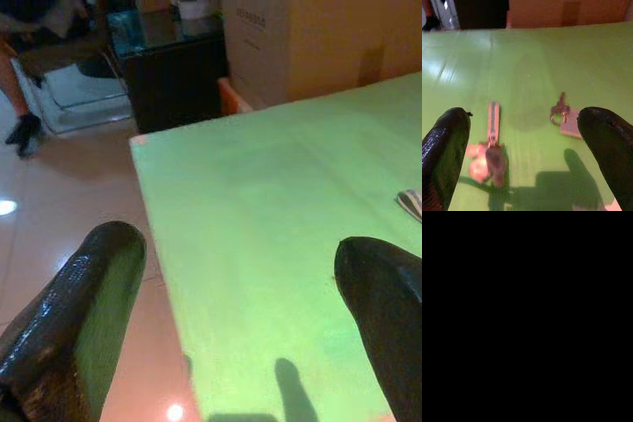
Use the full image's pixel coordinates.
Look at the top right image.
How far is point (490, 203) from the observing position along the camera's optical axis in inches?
6.65

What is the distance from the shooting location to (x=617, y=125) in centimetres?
7.8

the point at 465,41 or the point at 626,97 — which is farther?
the point at 465,41

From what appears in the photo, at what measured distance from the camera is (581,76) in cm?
32.1

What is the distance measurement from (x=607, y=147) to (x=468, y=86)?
25.9cm

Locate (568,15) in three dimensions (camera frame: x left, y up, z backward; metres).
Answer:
(-0.110, 0.246, -0.489)

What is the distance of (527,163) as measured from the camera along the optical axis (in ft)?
0.66

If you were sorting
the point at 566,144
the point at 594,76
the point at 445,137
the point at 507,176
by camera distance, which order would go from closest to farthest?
1. the point at 445,137
2. the point at 507,176
3. the point at 566,144
4. the point at 594,76

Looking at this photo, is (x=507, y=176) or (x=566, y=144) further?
(x=566, y=144)

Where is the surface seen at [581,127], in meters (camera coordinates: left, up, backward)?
(-0.030, -0.012, -0.104)

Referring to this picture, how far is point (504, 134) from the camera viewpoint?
0.747 ft

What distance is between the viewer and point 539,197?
17.6 centimetres

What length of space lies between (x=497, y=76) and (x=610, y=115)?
0.25 m

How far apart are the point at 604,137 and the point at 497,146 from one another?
0.483 feet

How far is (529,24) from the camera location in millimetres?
496

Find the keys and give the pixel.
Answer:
[490, 153]

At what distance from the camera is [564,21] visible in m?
0.50

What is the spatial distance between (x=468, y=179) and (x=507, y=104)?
119mm

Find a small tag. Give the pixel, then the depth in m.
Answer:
(565, 119), 0.249 m
